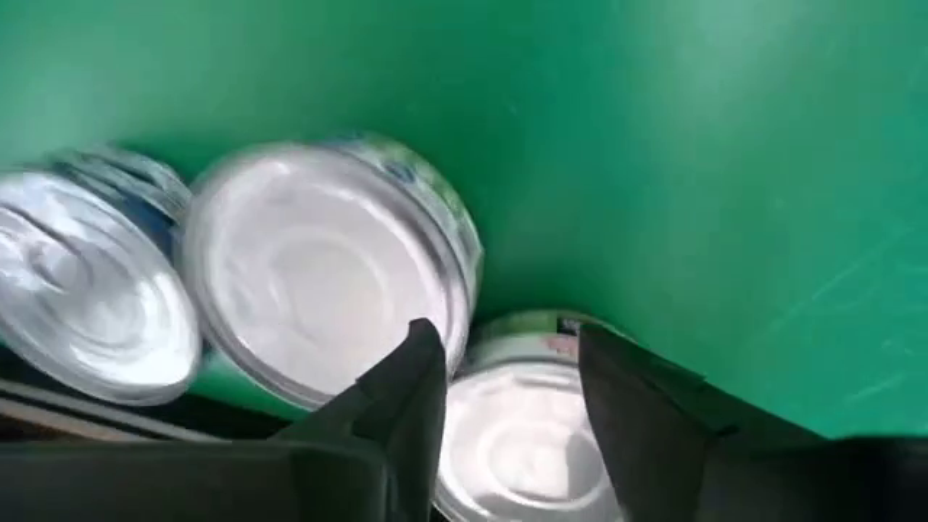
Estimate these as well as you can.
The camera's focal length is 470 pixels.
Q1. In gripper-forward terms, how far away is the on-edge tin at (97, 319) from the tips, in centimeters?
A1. About 4.1 centimeters.

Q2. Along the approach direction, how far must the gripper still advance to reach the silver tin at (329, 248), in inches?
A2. About 1.0 inches, forward only.

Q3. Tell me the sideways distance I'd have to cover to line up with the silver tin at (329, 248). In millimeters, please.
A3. That's 48 millimeters left.

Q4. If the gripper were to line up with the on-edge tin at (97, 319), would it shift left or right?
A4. It's left for the on-edge tin at (97, 319).

